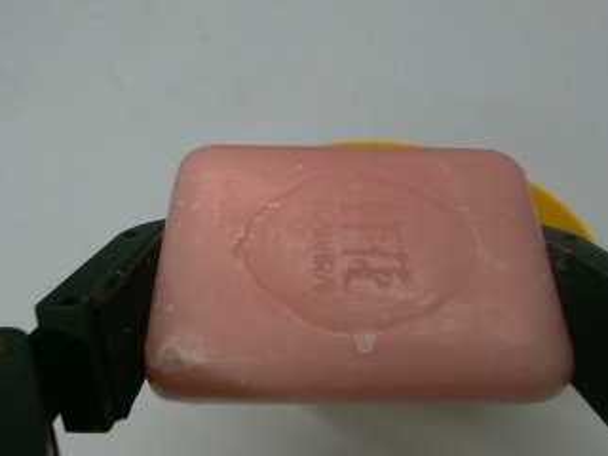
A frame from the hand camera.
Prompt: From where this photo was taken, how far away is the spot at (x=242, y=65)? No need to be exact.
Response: Estimated at 0.28 m.

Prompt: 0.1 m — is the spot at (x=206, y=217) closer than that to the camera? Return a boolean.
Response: true

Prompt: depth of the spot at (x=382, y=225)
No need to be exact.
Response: 0.08 m, roughly.

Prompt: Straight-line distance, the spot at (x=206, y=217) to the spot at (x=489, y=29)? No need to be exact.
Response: That's roughly 0.26 m.

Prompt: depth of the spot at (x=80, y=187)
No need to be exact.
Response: Maybe 0.26 m.

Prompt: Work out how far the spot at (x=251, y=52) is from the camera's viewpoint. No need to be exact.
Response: That's 0.29 m.

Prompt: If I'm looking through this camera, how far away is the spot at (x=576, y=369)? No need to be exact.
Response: Approximately 0.07 m.

